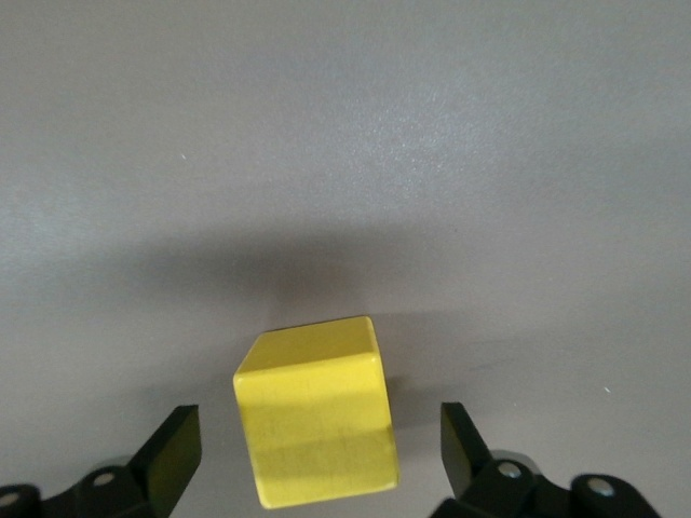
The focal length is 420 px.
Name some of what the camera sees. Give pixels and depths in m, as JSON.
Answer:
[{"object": "block", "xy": [319, 426], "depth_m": 0.143}]

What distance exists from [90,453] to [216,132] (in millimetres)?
157

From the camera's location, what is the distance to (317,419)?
0.14 m

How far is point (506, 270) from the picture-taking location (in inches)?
7.09

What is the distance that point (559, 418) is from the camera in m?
0.19

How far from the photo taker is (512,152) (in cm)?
17.3

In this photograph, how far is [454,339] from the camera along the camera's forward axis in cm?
18.4

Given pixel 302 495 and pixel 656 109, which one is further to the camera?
pixel 656 109

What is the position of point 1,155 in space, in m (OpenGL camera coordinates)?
(-0.144, 0.044, -0.173)

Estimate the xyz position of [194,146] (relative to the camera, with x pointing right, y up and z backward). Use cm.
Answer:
(-6.4, 4.7, -17.3)

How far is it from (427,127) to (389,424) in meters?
0.12

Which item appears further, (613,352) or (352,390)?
(613,352)

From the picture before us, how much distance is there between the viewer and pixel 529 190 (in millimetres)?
176

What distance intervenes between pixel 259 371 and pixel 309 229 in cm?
6.3

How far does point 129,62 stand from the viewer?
0.17 metres

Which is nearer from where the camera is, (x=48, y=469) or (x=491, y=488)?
(x=491, y=488)

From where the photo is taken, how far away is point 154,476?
116 millimetres
